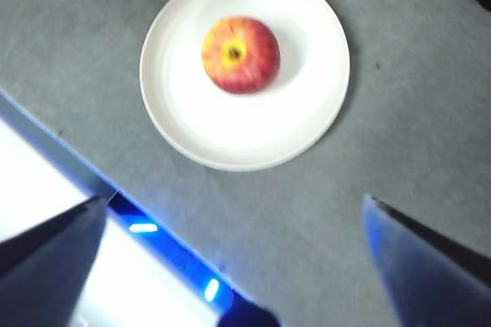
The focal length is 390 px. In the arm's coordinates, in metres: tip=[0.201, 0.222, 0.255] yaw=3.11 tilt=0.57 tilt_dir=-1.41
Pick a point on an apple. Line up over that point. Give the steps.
Apple: at (241, 54)
Where the gripper would land: (271, 204)
Gap right in the image ≈ -0.023 m
Gap up in the image ≈ 0.127 m
Image right, in the arm's axes = (cos(yaw), sin(yaw)) = (cos(3.11), sin(3.11)) = (-1.000, 0.032)
Image up, in the arm's axes = (-sin(yaw), cos(yaw)) = (-0.032, -1.000)
Move = gap right · image right + gap up · image up = -0.023 · (-1.000, 0.032) + 0.127 · (-0.032, -1.000) = (0.019, -0.128) m
Target = tip + move = (0.201, 0.222) + (0.019, -0.128) = (0.220, 0.094) m
Length of the move = √(0.019² + (-0.128)²) = 0.129 m
Lined up before the move (within 0.02 m)? 0.129 ≥ 0.02, so no
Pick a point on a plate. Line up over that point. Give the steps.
Plate: at (225, 131)
Where the gripper would land: (271, 204)
Gap right in the image ≈ -0.043 m
Gap up in the image ≈ 0.070 m
Image right, in the arm's axes = (cos(yaw), sin(yaw)) = (cos(3.11), sin(3.11)) = (-1.000, 0.032)
Image up, in the arm's axes = (-sin(yaw), cos(yaw)) = (-0.032, -1.000)
Move = gap right · image right + gap up · image up = -0.043 · (-1.000, 0.032) + 0.070 · (-0.032, -1.000) = (0.041, -0.071) m
Target = tip + move = (0.201, 0.222) + (0.041, -0.071) = (0.242, 0.151) m
Length of the move = √(0.041² + (-0.071)²) = 0.082 m
Lined up before the move (within 0.02 m)? 0.082 ≥ 0.02, so no
